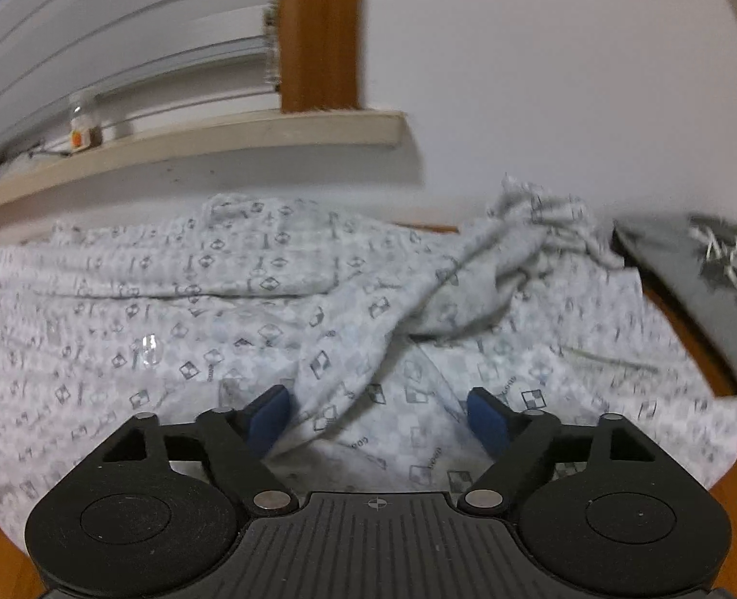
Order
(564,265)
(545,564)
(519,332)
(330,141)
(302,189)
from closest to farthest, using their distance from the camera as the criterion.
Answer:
1. (545,564)
2. (519,332)
3. (564,265)
4. (330,141)
5. (302,189)

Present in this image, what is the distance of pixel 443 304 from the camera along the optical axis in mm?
185

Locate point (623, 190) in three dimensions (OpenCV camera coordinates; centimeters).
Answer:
(27.7, -12.4, 31.5)

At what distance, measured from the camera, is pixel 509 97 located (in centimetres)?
28.3

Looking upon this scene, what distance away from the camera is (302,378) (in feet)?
0.50

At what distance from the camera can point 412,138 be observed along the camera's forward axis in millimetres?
315

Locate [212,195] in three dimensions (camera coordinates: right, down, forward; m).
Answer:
(-0.170, -0.114, 0.360)

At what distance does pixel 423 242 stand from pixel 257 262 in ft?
0.43

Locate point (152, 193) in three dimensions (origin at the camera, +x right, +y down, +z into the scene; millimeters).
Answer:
(-252, -125, 359)

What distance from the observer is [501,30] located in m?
0.25

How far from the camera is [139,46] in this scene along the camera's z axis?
0.32 metres

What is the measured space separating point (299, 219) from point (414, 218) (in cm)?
11.9

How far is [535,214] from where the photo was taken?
269mm

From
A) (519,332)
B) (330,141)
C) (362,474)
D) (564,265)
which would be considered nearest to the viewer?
(362,474)

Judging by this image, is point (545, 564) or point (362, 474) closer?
point (545, 564)

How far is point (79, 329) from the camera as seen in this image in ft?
0.64

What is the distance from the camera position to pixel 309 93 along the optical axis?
0.945 feet

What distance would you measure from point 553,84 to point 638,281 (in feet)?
0.65

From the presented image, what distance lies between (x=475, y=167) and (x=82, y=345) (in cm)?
35.7

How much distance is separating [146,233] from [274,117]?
0.654ft

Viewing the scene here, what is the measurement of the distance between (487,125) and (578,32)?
14.5 cm

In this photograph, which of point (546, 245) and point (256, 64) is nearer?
point (546, 245)
